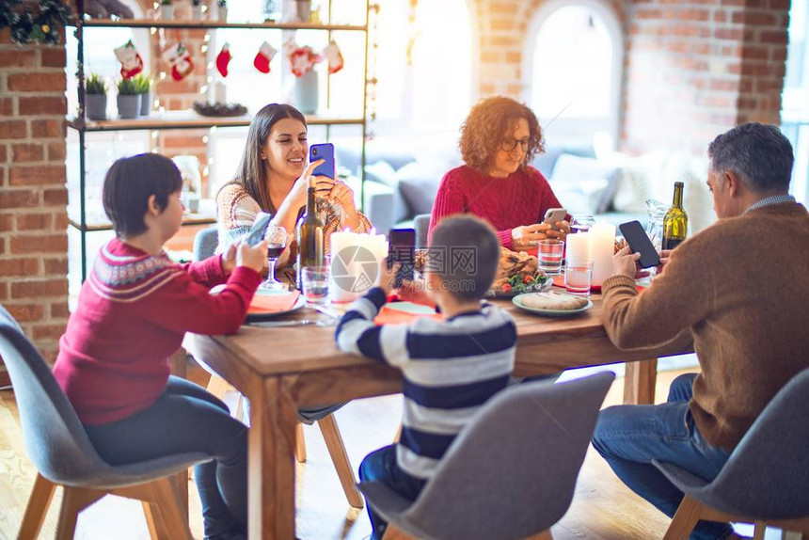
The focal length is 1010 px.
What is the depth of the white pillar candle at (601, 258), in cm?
257.0
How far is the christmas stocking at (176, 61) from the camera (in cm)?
401.2
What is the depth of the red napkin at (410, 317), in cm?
221.3
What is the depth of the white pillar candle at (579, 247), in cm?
253.1
